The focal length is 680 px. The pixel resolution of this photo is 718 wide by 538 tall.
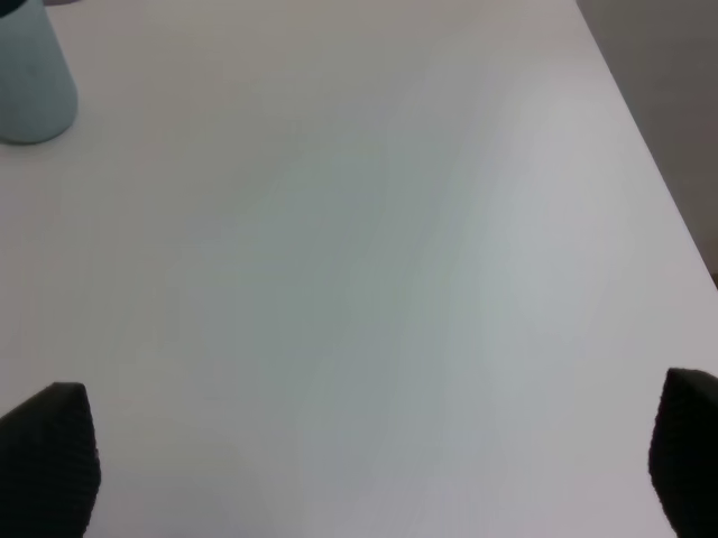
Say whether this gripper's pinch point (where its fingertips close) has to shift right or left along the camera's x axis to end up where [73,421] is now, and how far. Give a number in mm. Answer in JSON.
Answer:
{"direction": "left", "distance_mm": 48}

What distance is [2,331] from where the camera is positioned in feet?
1.29

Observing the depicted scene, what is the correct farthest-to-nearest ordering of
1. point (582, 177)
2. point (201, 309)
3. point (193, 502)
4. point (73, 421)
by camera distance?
point (582, 177) → point (201, 309) → point (193, 502) → point (73, 421)

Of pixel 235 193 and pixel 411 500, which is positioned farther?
pixel 235 193

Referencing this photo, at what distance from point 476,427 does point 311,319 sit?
11.5 cm

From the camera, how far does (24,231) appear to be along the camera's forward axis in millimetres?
441

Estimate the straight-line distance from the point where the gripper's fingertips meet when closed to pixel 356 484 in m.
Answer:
0.25

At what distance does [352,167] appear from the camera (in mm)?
501

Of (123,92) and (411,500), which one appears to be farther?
(123,92)

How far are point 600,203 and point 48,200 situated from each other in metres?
0.38

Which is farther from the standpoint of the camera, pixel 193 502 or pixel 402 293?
pixel 402 293

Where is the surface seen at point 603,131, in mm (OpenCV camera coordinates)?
(192, -110, 547)

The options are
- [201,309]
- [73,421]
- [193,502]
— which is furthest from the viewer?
[201,309]

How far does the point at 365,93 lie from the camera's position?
55.5 centimetres

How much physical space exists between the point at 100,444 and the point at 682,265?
1.245 ft

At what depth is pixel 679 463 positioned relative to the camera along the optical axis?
0.12m

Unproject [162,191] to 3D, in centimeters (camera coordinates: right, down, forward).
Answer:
(-13.7, -5.4, 47.2)

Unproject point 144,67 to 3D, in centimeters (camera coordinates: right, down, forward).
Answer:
(-17.5, -16.3, 55.4)

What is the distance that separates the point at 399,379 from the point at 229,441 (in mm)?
101

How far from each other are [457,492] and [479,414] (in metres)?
0.05

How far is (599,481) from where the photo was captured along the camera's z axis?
0.36 m

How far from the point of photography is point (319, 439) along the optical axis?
1.205 ft

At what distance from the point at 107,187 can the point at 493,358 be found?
281 mm

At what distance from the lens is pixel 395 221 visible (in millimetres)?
471

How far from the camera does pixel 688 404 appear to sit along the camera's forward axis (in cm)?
11.2

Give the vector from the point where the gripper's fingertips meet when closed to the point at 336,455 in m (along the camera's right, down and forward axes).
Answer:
(-0.016, 0.069, 0.242)

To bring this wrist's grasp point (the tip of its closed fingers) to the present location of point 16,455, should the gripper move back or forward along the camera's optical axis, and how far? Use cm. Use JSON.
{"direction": "back", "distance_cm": 2.8}
